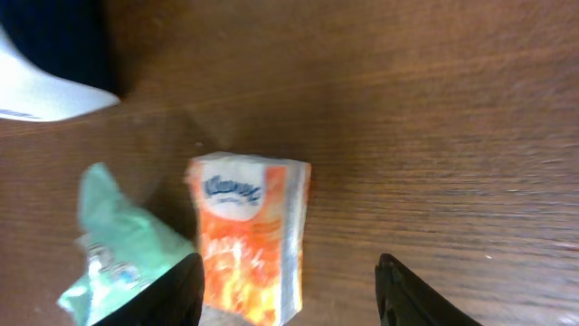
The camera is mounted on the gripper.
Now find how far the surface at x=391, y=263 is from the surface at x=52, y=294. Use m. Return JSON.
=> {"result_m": 0.311}
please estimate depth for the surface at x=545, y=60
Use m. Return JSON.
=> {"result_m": 0.102}
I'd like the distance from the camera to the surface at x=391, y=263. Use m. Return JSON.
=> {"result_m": 0.083}
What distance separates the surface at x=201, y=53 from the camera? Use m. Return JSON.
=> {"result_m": 0.159}
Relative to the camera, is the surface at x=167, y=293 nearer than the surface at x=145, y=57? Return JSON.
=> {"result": true}
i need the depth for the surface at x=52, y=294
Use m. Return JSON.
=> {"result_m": 0.260}
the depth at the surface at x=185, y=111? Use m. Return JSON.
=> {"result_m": 0.169}
